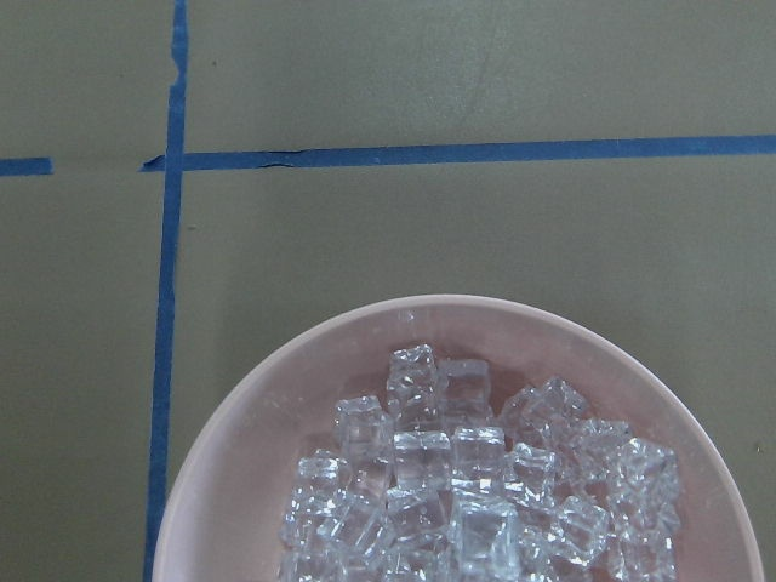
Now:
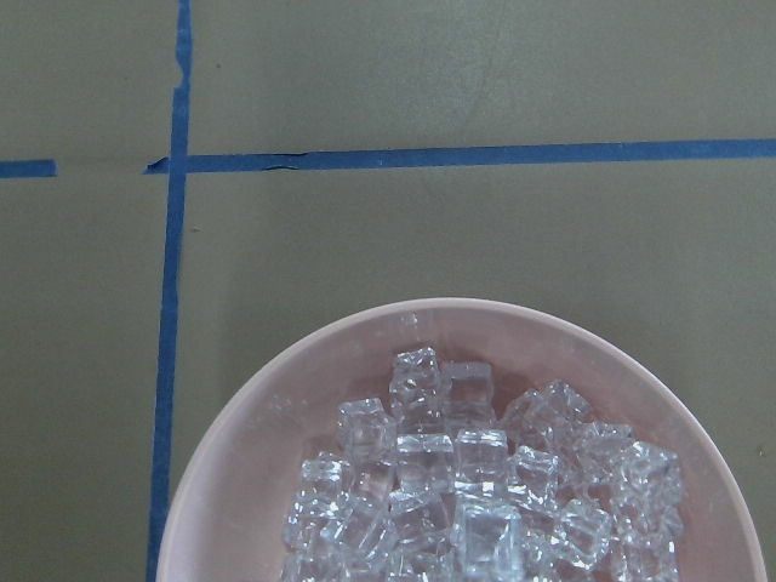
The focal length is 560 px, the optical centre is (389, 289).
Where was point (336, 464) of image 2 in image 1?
[333, 462]
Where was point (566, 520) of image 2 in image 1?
[563, 517]
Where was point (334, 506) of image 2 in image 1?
[330, 503]
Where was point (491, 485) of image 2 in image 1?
[488, 482]
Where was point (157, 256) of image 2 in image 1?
[153, 254]
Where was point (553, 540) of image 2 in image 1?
[550, 536]
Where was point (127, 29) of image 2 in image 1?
[123, 26]
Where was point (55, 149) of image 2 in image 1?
[50, 147]
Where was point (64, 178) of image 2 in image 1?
[60, 176]
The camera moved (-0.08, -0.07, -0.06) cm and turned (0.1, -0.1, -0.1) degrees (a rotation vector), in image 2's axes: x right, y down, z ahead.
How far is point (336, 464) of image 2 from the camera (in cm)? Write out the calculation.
Same point in image 1: (333, 462)
Lens distortion: small
Without the rotation = (333, 462) rotated by (-0.1, 0.1, 0.1) degrees = (334, 463)
Disparity in x = 334 - 336 = -2 px, too small to triangulate
Depth ~ 24.9 cm
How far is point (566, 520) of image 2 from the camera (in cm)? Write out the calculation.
Same point in image 1: (563, 517)
Lens distortion: small
Without the rotation = (563, 517) rotated by (-0.1, 0.1, 0.1) degrees = (564, 519)
Disparity in x = 564 - 566 = -2 px, too small to triangulate
Depth ~ 23.3 cm
